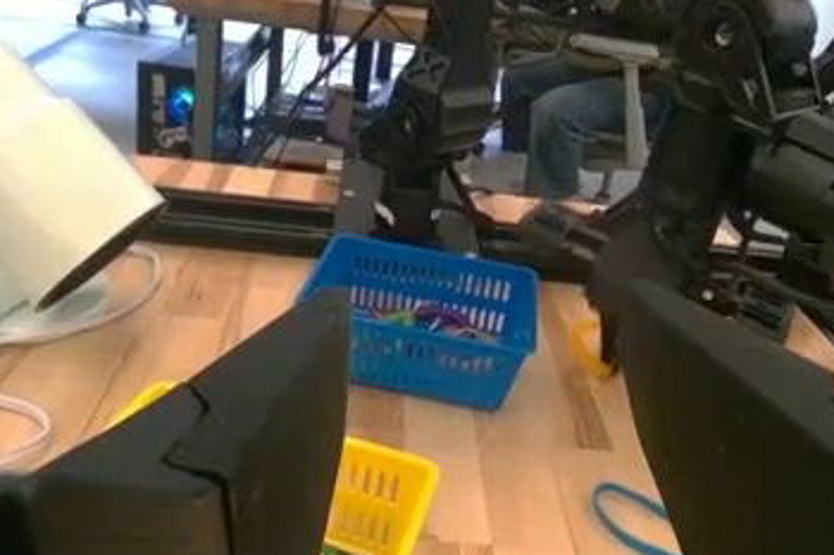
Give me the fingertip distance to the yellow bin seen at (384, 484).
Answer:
0.287 meters
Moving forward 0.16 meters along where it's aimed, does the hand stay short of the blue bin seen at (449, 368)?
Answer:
yes
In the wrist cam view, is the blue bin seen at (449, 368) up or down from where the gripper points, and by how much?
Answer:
down 0.220 meters
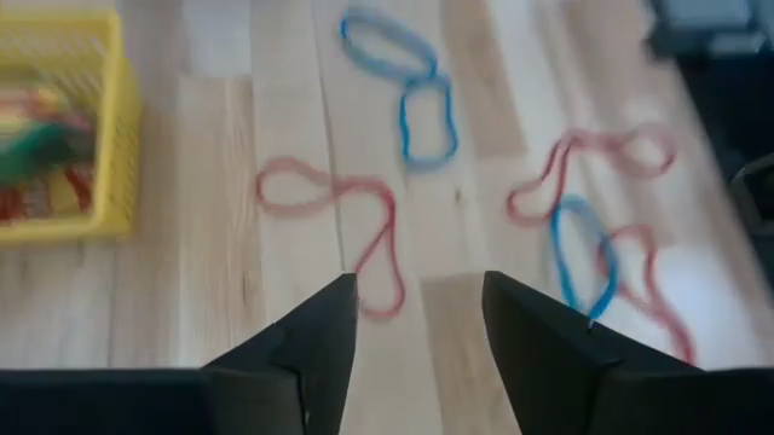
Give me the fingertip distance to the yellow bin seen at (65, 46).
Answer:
0.225 meters
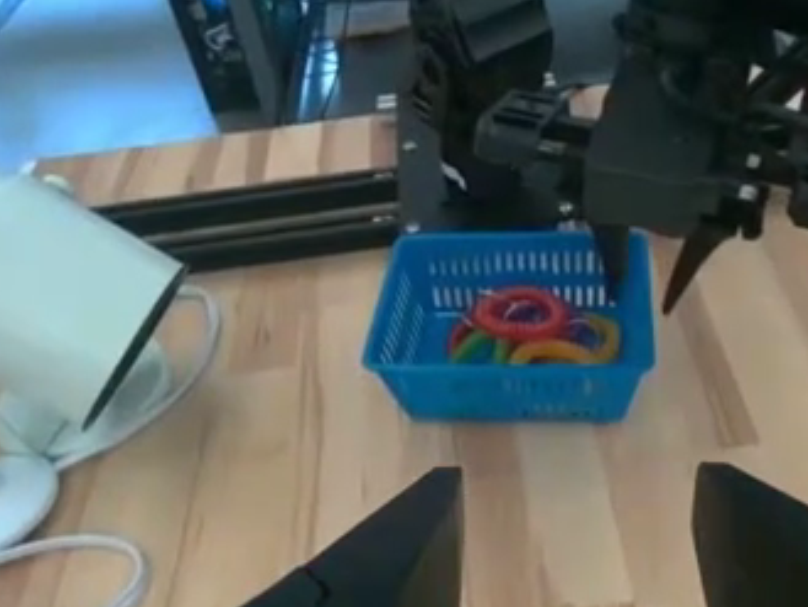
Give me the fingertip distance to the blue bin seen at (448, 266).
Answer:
0.402 meters
